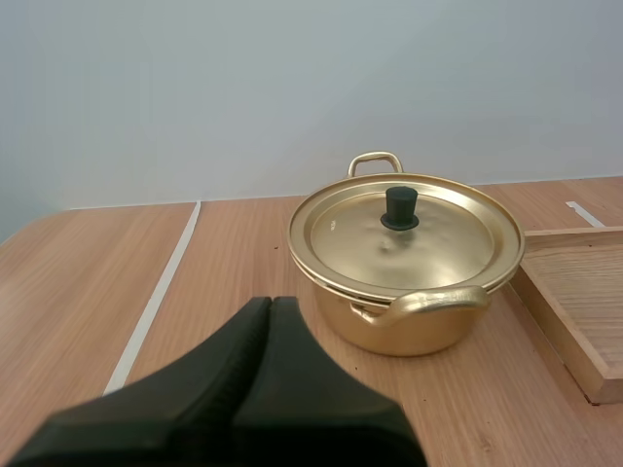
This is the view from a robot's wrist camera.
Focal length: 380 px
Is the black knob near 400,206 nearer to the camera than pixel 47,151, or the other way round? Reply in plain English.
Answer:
It's the black knob near 400,206.
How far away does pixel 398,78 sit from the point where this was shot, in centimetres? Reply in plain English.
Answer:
The depth is 42.3 cm.
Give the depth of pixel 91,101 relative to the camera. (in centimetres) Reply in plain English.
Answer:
Its depth is about 43.4 cm.
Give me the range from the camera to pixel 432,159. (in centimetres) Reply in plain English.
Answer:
Around 47.8 cm.
